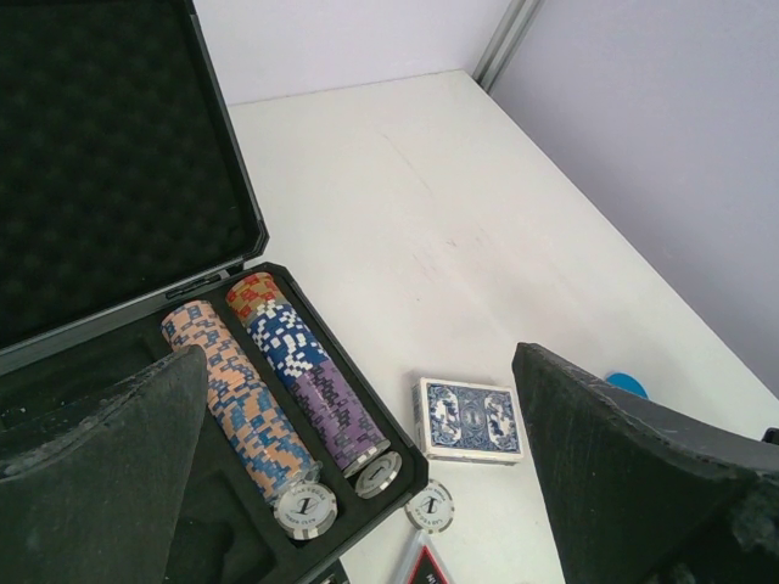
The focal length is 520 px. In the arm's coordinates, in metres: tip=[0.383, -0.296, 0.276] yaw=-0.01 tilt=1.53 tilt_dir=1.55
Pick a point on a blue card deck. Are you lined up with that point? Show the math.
Blue card deck: at (465, 413)
Spot straight below the gripper: (256, 527)
Gap right in the picture ≈ 0.166 m
Gap up in the picture ≈ 0.110 m
Picture right, in the arm's axes = (cos(yaw), sin(yaw)) = (cos(-0.01), sin(-0.01)) = (1.000, -0.010)
Picture up, in the arm's axes = (-sin(yaw), cos(yaw)) = (0.010, 1.000)
Move = gap right × picture right + gap up × picture up = 0.166 × (1.000, -0.010) + 0.110 × (0.010, 1.000) = (0.167, 0.108) m
Goal = tip + move = (0.383, -0.296) + (0.167, 0.108) = (0.550, -0.188) m
Length of the move = √(0.167² + 0.108²) = 0.199 m
Lined up (within 0.02 m)? 0.199 ≥ 0.02, so no
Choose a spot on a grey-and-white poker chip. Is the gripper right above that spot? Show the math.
Grey-and-white poker chip: at (304, 507)
Spot straight below the gripper: (256, 527)
Gap right in the picture ≈ 0.030 m
Gap up in the picture ≈ 0.015 m
Picture right, in the arm's axes = (cos(yaw), sin(yaw)) = (cos(-0.01), sin(-0.01)) = (1.000, -0.010)
Picture up, in the arm's axes = (-sin(yaw), cos(yaw)) = (0.010, 1.000)
Move = gap right × picture right + gap up × picture up = 0.030 × (1.000, -0.010) + 0.015 × (0.010, 1.000) = (0.030, 0.015) m
Goal = tip + move = (0.383, -0.296) + (0.030, 0.015) = (0.413, -0.281) m
Length of the move = √(0.030² + 0.015²) = 0.034 m
Lined up (within 0.02 m)? 0.034 ≥ 0.02, so no
